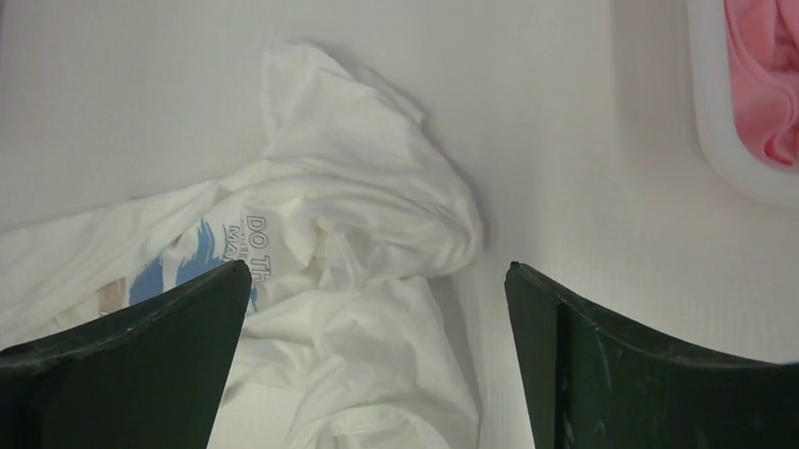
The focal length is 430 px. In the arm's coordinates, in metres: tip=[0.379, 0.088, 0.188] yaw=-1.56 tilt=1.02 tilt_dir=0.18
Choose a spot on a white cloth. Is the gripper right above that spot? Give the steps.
White cloth: at (362, 198)
Going straight down, the gripper lands at: (441, 273)
Offset right in the image ~ -0.051 m
Offset up in the image ~ 0.053 m
Image right, in the arm's axes = (cos(yaw), sin(yaw)) = (cos(-1.56), sin(-1.56)) = (0.011, -1.000)
Image up, in the arm's axes = (-sin(yaw), cos(yaw)) = (1.000, 0.011)
Move = offset right * image right + offset up * image up = -0.051 * (0.011, -1.000) + 0.053 * (1.000, 0.011) = (0.052, 0.052) m
New position = tip + move = (0.379, 0.088) + (0.052, 0.052) = (0.431, 0.140) m
Distance to move = sqrt(0.052**2 + 0.052**2) = 0.074 m
Lined up (within 0.02 m)? 0.074 >= 0.02, so no
